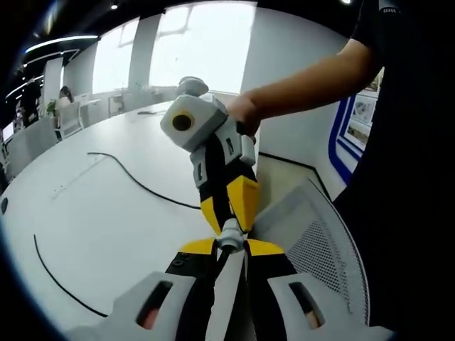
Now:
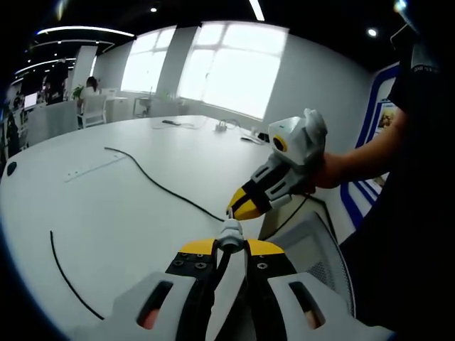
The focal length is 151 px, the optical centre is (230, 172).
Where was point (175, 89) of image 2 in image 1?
[147, 80]
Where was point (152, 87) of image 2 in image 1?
[123, 83]
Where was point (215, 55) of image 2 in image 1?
[183, 38]
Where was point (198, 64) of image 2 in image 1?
[166, 50]
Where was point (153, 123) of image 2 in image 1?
[130, 118]
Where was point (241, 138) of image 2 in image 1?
hidden
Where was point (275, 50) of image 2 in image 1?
[244, 24]
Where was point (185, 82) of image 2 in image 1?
[156, 71]
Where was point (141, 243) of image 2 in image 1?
[136, 241]
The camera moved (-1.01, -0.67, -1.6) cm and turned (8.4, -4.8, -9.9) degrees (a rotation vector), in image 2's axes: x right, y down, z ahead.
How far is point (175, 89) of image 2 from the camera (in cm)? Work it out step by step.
Match in image 1: (147, 80)
Lens distortion: too large to triangulate
Depth ~ 268.0 cm
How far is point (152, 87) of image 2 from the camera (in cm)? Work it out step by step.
Match in image 1: (123, 83)
Lens distortion: too large to triangulate
Depth ~ 287.7 cm
